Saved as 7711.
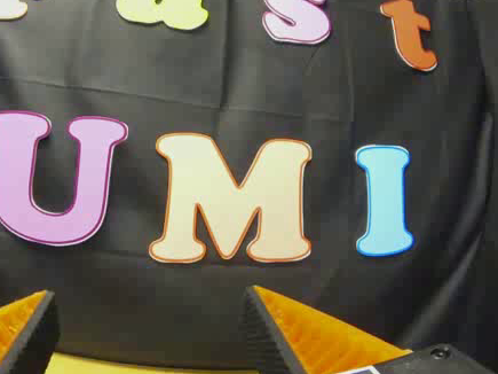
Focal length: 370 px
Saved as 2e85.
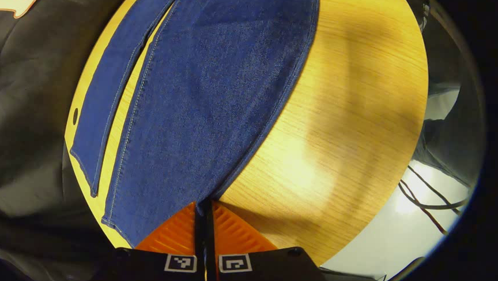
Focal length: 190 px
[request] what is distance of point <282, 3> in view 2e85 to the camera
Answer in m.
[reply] 0.114
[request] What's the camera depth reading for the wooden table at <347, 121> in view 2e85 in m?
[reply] 0.100
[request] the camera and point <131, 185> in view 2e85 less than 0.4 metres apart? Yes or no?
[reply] Yes.
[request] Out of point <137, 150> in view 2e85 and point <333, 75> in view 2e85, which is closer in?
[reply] point <333, 75> in view 2e85
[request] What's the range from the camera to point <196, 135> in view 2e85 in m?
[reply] 0.145
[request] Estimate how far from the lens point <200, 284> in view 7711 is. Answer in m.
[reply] 0.772
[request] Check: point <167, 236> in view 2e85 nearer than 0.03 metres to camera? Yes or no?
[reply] No.
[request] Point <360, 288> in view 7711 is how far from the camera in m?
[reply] 0.848
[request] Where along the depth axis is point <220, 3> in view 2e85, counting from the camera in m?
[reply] 0.141
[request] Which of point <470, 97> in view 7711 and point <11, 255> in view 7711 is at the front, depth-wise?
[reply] point <11, 255> in view 7711
